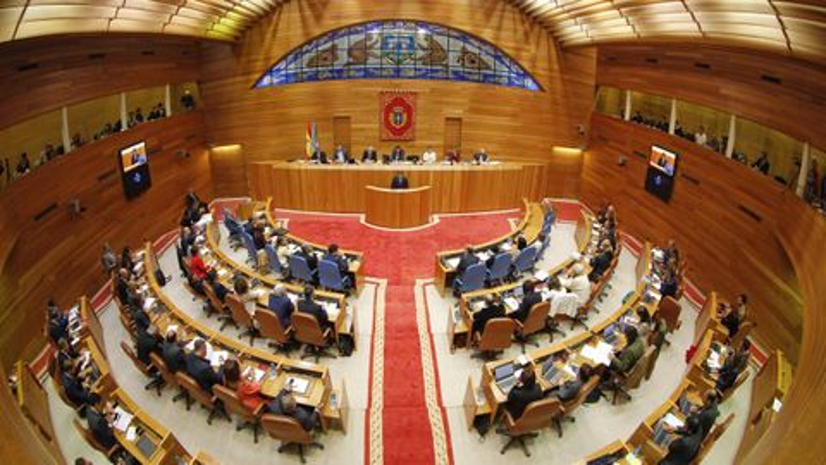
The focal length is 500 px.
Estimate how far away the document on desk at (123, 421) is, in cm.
554.7
